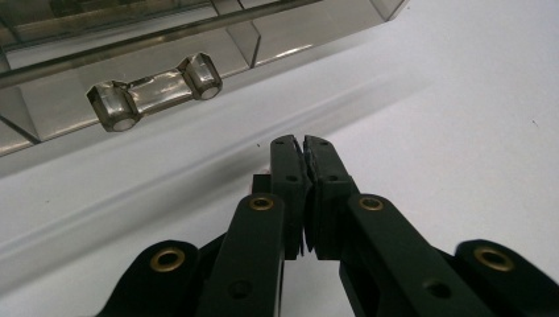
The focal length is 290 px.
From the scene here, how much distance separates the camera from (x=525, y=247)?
0.472 ft

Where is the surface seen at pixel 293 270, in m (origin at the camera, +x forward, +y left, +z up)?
(0.115, -0.006, -0.045)

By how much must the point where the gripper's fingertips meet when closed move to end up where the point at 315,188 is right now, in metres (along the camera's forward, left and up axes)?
(-0.028, -0.001, -0.007)

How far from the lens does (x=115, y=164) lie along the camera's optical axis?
0.115 metres

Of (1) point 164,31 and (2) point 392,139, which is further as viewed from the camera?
(2) point 392,139

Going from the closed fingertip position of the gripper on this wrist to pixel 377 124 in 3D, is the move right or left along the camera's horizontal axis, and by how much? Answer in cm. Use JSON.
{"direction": "right", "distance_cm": 4.2}

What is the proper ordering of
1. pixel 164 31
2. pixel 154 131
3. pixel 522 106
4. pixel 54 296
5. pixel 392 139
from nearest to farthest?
pixel 164 31
pixel 54 296
pixel 154 131
pixel 392 139
pixel 522 106

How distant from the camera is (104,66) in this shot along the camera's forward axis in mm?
68

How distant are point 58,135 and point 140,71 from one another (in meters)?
0.033

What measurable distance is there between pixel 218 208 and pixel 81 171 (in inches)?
2.18

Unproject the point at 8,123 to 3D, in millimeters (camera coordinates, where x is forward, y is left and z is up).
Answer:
(70, 66, 9)

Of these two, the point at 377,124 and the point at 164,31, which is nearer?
the point at 164,31

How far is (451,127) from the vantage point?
162 mm

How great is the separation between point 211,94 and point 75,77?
0.109 ft

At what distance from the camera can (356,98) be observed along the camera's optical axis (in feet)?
0.507

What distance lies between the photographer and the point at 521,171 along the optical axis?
6.38 inches

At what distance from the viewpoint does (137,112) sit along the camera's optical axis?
7.7cm

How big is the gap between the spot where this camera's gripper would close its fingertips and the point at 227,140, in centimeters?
3.9

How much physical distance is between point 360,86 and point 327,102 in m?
0.024

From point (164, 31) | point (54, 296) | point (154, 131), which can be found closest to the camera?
point (164, 31)

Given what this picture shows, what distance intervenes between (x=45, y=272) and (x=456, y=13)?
0.272 meters

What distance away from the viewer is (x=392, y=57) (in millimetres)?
172

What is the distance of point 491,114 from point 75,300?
0.226 meters

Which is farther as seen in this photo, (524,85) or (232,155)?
(524,85)

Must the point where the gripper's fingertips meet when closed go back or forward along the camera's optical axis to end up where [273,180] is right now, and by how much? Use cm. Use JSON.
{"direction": "back", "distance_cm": 2.9}

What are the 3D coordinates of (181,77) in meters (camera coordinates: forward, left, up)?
(0.083, 0.028, 0.024)

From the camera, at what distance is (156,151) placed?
0.121m
